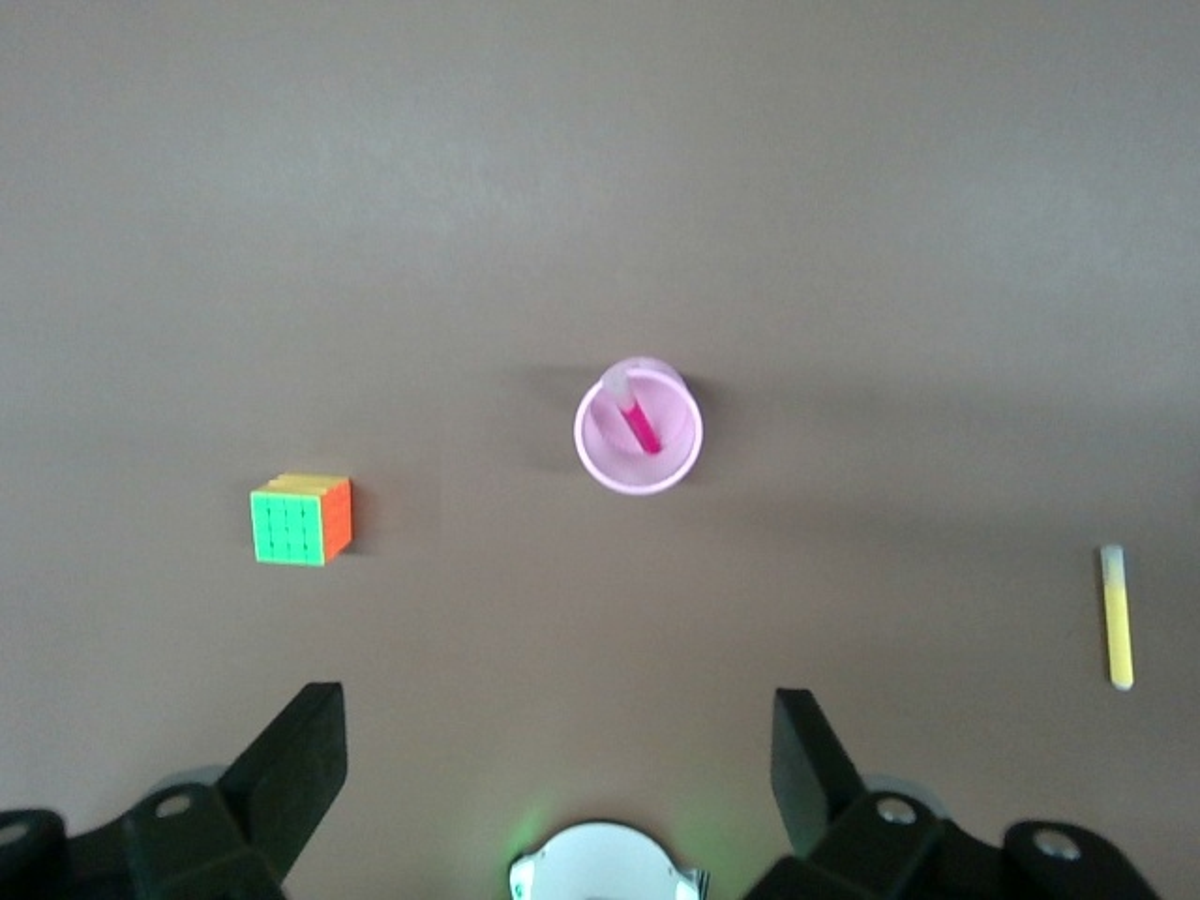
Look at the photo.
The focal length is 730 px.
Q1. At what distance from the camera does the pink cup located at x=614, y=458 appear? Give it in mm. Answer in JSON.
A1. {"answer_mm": 577}

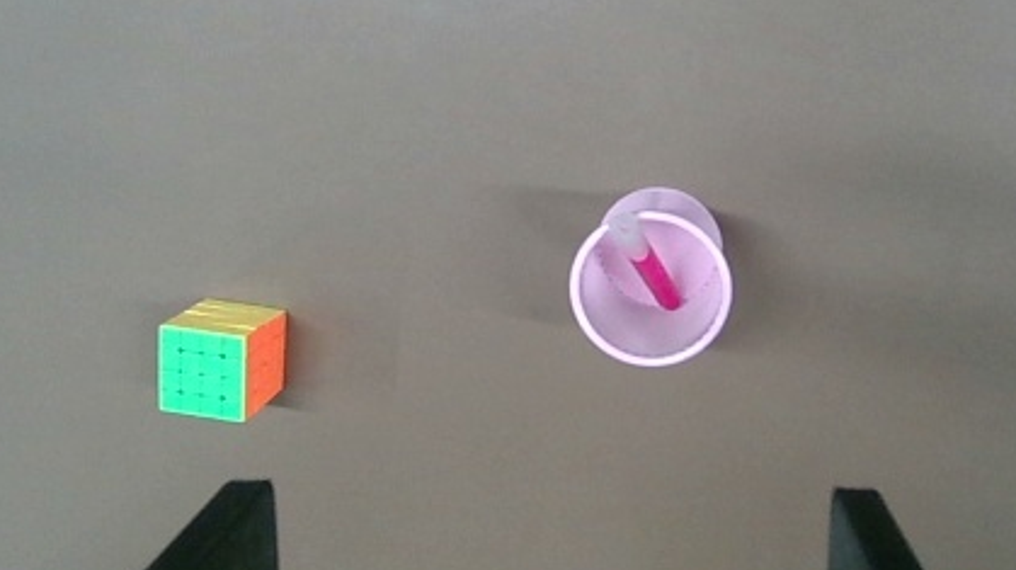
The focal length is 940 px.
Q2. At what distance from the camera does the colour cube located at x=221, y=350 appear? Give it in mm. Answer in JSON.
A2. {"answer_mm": 604}

